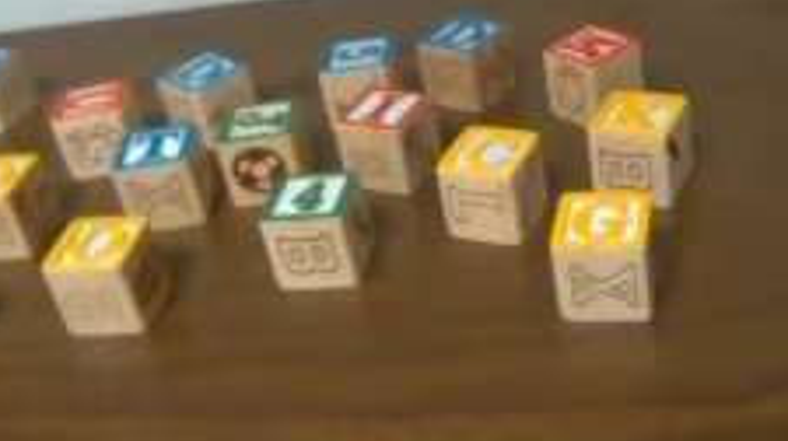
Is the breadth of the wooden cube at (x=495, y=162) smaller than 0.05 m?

Yes

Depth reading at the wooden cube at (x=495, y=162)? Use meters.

0.398 m

